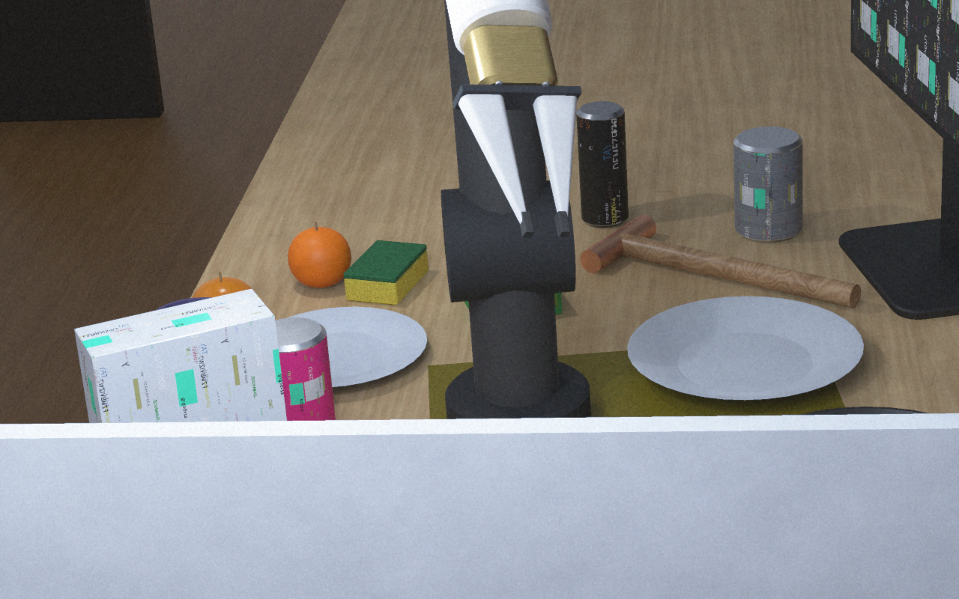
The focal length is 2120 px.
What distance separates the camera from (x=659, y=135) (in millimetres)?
2623

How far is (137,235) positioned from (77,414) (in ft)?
2.633

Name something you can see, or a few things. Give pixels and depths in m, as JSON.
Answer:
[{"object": "plate", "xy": [745, 347], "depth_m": 2.064}, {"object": "can", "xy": [602, 164], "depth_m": 2.334}]

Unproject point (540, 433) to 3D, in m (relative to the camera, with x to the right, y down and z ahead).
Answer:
(0.039, 0.086, 1.358)

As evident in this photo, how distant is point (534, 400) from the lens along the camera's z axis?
191.8 cm

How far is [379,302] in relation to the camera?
2.222 metres

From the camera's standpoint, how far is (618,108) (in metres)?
2.330

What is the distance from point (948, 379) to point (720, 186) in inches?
21.26

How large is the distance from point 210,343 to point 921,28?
2.914 feet

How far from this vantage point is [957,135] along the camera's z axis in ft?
6.912

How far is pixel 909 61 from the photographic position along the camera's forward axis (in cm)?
222.0

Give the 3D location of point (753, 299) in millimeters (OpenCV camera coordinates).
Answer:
(275, 0, 2125)

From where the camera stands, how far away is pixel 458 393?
194.8cm

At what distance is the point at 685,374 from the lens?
2022mm

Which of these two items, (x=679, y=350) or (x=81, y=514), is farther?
(x=679, y=350)

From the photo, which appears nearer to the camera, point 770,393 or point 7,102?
point 770,393

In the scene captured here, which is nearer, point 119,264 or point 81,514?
point 81,514

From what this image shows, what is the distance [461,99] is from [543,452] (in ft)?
0.830
